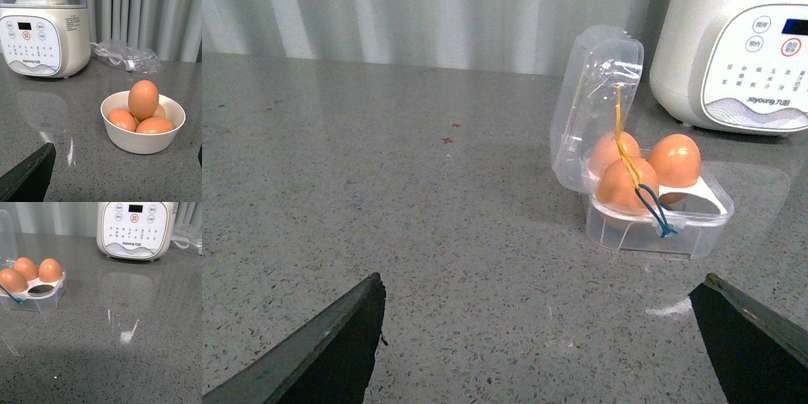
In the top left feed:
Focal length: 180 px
1. How far does the hand have to reach forward to get level with the white bowl at (140, 143)? (in inches)
approx. 3.6 in
2. Side of the white bowl at (140, 143) with respect to the end effector: left or right?
right
